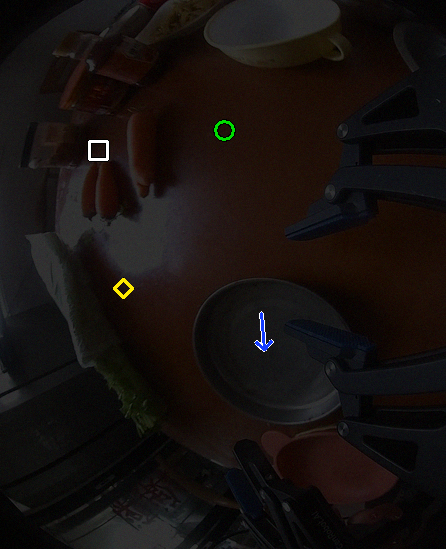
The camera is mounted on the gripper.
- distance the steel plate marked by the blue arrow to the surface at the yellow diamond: 21 cm
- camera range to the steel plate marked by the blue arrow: 17 cm
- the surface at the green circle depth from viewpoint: 15 cm
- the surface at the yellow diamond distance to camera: 26 cm
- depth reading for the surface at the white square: 25 cm
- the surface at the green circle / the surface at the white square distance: 25 cm
